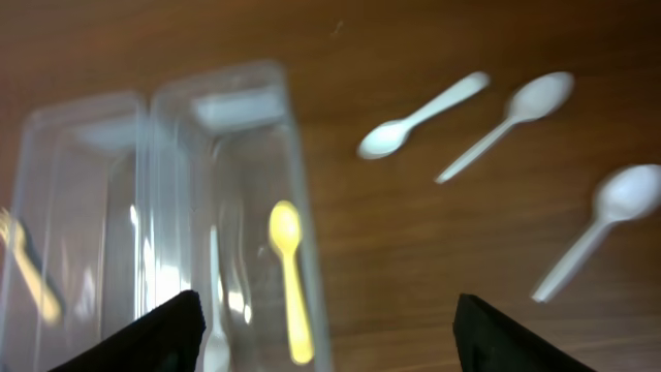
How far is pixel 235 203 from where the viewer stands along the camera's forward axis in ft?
1.249

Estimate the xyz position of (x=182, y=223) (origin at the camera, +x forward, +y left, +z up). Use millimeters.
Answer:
(383, 166, -45)

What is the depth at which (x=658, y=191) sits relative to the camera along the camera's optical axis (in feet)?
1.067

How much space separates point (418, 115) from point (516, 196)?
0.134 metres

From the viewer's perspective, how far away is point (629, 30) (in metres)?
0.372

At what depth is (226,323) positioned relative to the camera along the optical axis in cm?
34.7

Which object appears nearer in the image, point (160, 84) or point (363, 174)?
point (363, 174)

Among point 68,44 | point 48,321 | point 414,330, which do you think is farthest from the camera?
point 68,44

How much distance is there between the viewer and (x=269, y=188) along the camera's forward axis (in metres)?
0.380

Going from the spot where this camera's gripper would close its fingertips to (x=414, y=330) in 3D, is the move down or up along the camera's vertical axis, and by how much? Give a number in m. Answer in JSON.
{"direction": "down", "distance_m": 0.106}

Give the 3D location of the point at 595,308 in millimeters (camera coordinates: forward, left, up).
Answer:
(307, -248, -115)

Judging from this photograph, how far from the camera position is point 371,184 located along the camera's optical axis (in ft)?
1.200

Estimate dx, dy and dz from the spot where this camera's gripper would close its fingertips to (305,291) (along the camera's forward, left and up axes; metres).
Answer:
(0.250, 0.023, -0.076)

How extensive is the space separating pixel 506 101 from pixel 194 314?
1.268 feet

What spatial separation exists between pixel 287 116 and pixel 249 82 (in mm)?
79

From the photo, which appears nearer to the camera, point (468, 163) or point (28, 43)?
point (468, 163)

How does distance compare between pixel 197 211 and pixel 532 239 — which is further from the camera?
pixel 197 211

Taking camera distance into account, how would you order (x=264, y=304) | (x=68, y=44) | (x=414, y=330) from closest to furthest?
(x=414, y=330) < (x=264, y=304) < (x=68, y=44)

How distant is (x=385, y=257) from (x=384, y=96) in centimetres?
18.4

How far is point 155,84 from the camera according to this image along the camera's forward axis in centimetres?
43.9

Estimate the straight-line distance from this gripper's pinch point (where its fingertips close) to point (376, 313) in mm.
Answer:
259

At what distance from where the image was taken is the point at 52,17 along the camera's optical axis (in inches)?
19.41

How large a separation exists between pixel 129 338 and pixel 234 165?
34.0 centimetres

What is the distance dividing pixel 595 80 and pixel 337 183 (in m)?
0.305

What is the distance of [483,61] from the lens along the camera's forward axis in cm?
38.6

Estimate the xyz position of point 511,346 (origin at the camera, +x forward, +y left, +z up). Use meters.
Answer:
(0.066, -0.037, -0.032)

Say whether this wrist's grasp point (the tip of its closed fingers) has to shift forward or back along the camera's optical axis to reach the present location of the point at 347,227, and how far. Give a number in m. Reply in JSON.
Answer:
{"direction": "forward", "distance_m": 0.262}
